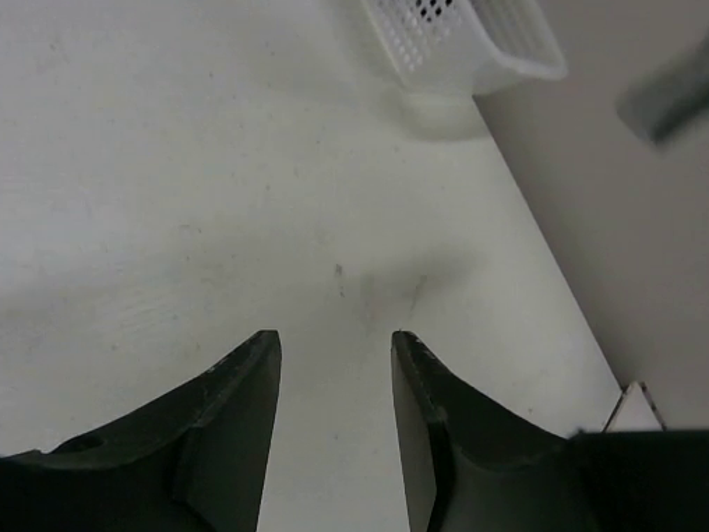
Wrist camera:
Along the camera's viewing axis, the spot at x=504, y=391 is 18.9 inches out.
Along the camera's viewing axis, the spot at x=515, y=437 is 2.9 inches out.
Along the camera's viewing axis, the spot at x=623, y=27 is 24.5 inches out.
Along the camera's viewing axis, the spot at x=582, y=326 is 25.9 inches out.
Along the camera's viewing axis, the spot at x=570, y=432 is 21.2 inches out.
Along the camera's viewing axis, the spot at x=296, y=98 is 16.9 inches out.
